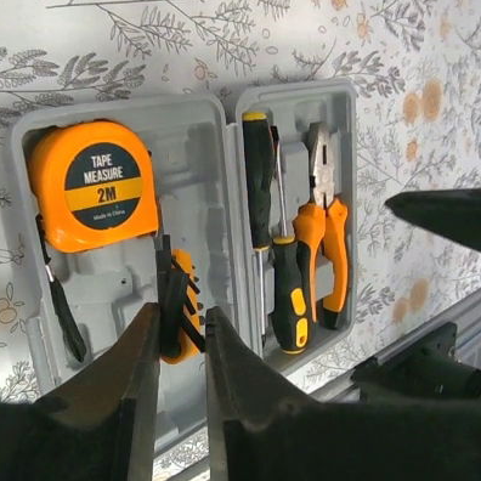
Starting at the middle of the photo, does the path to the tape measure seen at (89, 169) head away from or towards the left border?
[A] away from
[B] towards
B
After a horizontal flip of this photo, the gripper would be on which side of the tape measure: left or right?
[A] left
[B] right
A
